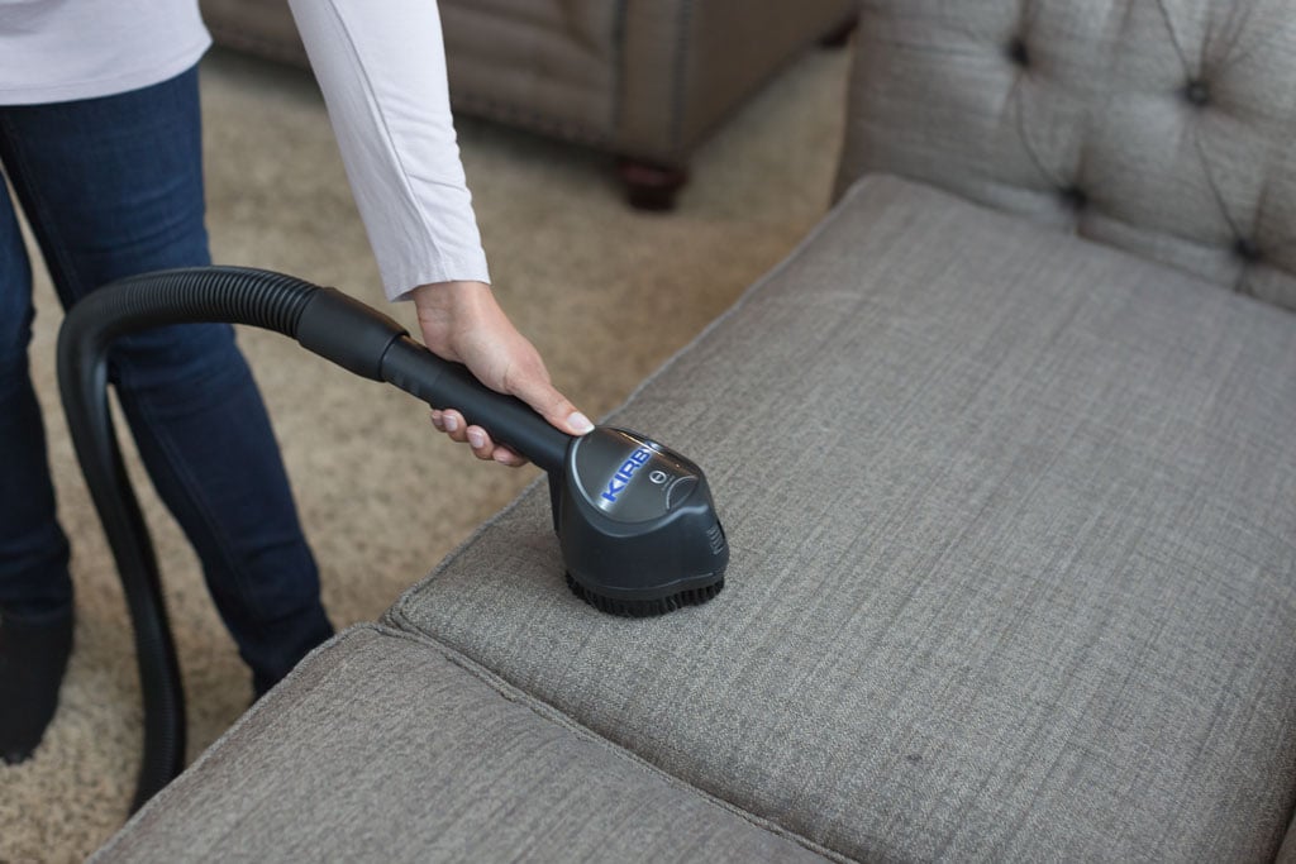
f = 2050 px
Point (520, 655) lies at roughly 1.40 m from the camera.
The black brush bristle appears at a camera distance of 1.39 m.
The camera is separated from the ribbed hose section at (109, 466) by 1.62 m.
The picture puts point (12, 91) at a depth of 1.43 m.
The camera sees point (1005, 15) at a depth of 1.84 m.
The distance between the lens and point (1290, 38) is 1.71 m.
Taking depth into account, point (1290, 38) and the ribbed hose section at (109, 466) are 1.03 m apart.
